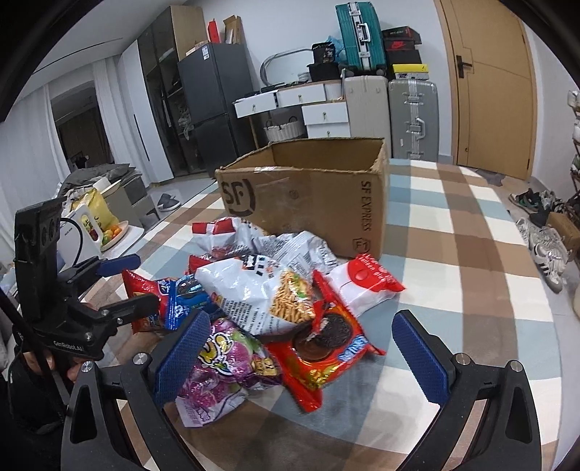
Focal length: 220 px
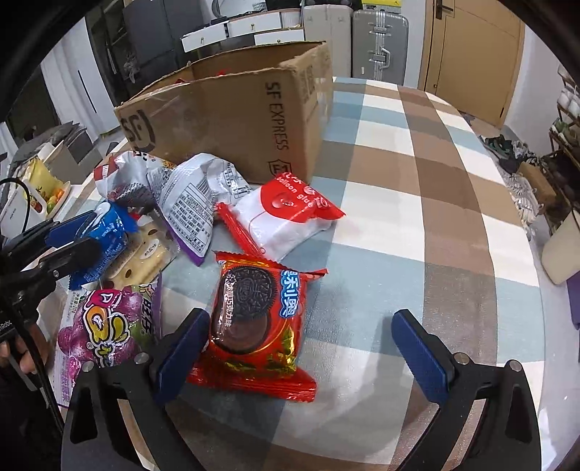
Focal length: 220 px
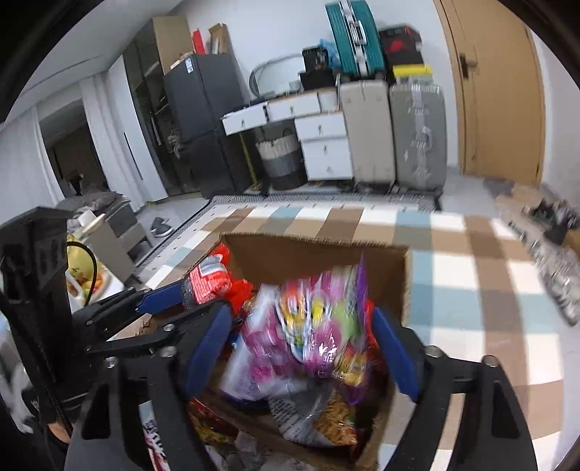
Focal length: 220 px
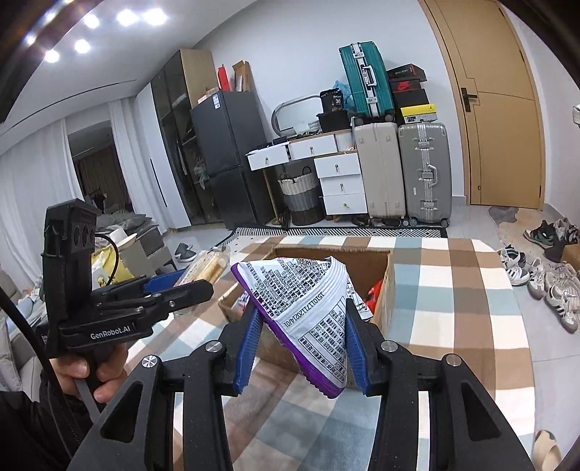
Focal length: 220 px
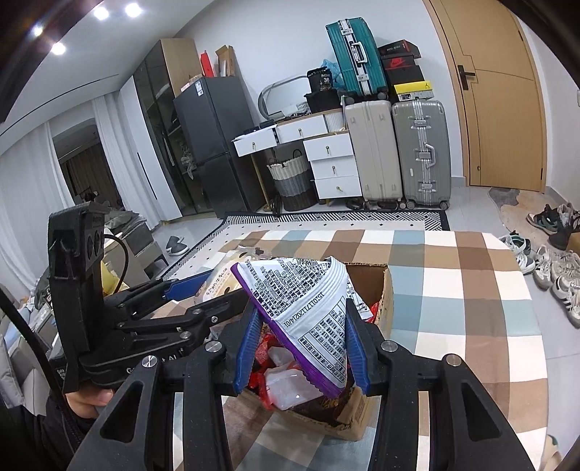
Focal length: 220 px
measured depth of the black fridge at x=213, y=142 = 2433 mm
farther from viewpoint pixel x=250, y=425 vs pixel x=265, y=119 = pixel x=265, y=119
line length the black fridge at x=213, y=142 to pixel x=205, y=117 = 361 mm
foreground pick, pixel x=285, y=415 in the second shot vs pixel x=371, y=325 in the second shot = pixel x=285, y=415 in the second shot
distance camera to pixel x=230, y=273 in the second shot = 118 mm
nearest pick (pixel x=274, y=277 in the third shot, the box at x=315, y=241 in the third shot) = the box at x=315, y=241 in the third shot
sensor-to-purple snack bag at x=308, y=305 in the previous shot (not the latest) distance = 121 mm
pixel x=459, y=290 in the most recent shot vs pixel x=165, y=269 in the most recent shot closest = pixel x=459, y=290 in the most recent shot
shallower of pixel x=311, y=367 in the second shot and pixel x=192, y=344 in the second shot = pixel x=192, y=344 in the second shot
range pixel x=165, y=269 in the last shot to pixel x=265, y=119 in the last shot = 2310 mm
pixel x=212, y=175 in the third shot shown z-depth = 2687 mm
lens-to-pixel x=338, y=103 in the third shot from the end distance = 1604 mm
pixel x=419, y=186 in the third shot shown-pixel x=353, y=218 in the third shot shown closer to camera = pixel x=353, y=218 in the third shot shown
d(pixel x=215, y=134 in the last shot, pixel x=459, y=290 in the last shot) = 2879 mm
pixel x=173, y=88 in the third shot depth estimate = 1978 mm
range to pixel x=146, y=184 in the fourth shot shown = 3479 mm
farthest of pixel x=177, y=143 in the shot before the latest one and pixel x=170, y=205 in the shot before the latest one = pixel x=170, y=205 in the shot before the latest one
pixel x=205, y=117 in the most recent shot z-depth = 2261 mm
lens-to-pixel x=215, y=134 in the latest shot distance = 2363 mm
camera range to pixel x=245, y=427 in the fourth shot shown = 245 mm
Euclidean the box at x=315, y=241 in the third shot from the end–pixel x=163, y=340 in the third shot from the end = 178 mm
